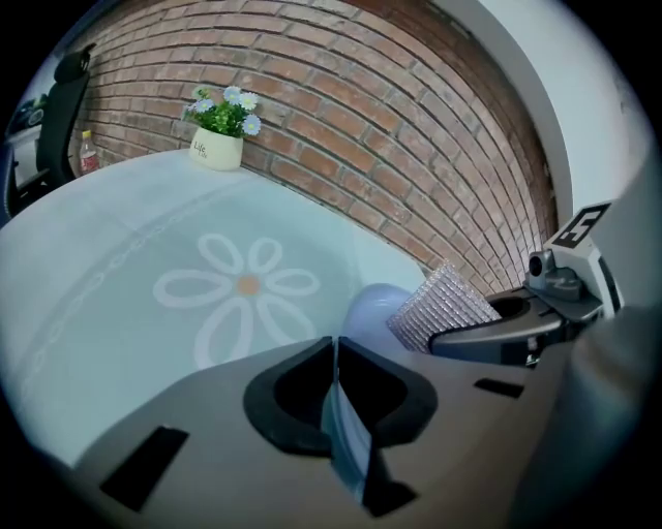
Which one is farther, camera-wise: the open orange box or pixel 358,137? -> Open orange box not found
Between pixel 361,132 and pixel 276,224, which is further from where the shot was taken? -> Pixel 361,132
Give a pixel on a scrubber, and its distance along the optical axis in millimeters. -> 443,304, 111 millimetres
